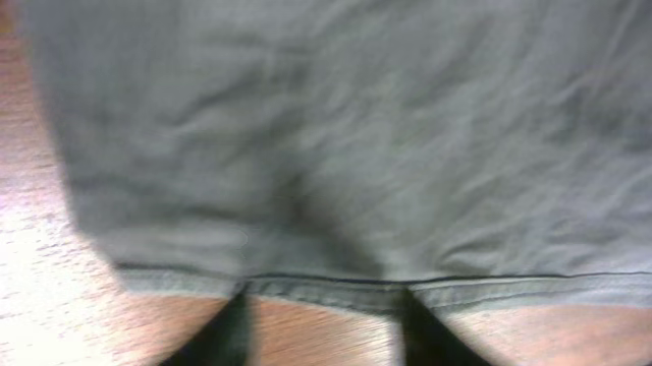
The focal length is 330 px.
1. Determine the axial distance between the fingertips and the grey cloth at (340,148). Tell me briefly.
Close to 1.8 centimetres.
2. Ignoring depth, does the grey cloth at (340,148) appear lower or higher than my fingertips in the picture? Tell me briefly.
The grey cloth at (340,148) is higher in the picture.
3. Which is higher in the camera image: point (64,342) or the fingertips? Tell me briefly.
In the camera image, the fingertips appear higher than point (64,342).
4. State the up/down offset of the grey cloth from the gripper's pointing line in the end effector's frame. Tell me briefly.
Move 4.0 centimetres up.
